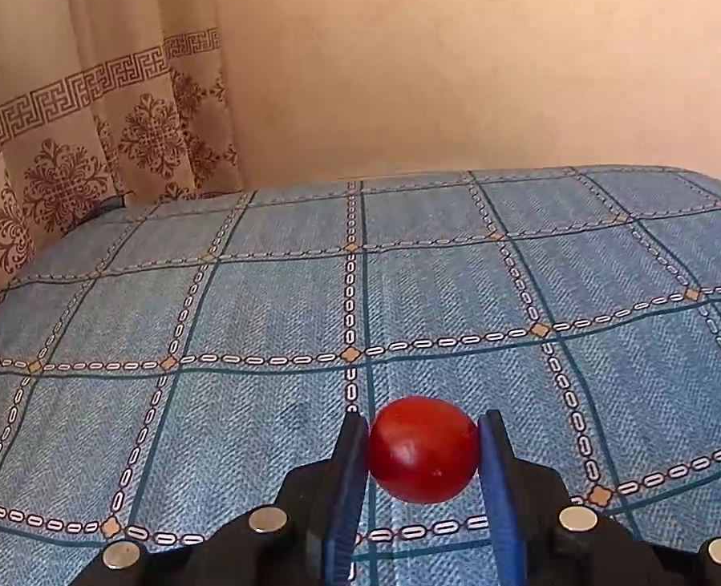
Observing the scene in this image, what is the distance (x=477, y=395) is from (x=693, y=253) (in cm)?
23.4

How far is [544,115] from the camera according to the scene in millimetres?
1051

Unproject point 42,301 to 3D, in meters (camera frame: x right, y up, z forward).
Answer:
(-0.305, -0.006, 0.399)

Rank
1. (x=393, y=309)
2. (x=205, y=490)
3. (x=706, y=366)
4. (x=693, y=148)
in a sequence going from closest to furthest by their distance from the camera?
(x=205, y=490) → (x=706, y=366) → (x=393, y=309) → (x=693, y=148)

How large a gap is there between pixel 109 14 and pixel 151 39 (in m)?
0.086

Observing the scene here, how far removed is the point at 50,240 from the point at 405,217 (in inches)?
19.60

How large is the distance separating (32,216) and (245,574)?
0.668m

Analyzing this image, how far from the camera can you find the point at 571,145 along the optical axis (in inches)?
42.69

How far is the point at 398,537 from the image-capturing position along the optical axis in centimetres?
21.1

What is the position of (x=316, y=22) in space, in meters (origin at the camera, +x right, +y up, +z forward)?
(-0.113, 0.596, 0.976)

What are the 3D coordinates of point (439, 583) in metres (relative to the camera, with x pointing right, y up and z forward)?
(0.032, -0.129, 0.189)

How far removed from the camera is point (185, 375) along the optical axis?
0.307m

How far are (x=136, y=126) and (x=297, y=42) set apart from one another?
0.467 metres

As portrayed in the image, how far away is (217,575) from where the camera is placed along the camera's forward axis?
0.065 m

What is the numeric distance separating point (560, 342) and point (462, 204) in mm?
215

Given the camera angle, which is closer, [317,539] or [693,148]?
[317,539]

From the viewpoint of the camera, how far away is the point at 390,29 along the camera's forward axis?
3.197 ft

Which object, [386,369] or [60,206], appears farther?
[60,206]

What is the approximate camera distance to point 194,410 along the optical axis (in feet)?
0.927

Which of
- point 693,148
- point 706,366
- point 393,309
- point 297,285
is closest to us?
point 706,366

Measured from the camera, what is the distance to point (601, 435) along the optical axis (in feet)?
0.779

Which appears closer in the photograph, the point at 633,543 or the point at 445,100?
the point at 633,543

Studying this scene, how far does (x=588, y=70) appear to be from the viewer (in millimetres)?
974
